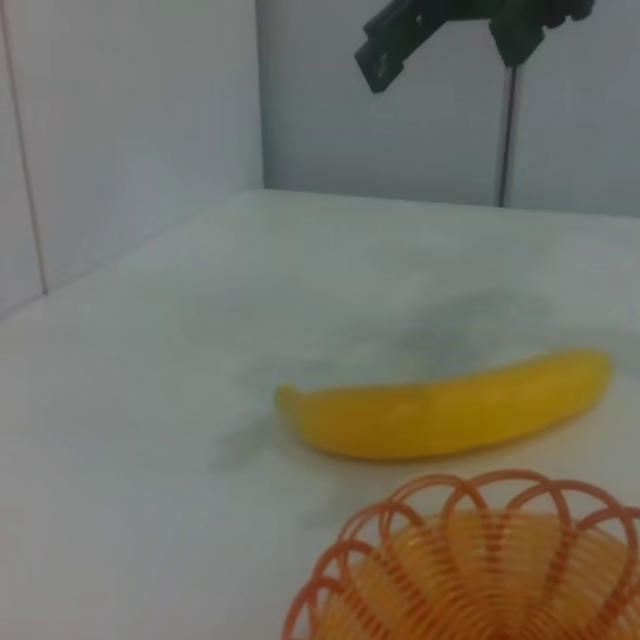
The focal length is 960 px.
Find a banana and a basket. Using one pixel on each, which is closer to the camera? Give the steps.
Banana: pixel (449, 406), depth ≈ 46.9 cm
Basket: pixel (506, 632), depth ≈ 33.7 cm
Compare the depths: 33.7 < 46.9
Closer to the camera: basket
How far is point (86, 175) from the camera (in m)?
0.73
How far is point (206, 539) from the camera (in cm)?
42.3
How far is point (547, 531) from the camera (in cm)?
36.0
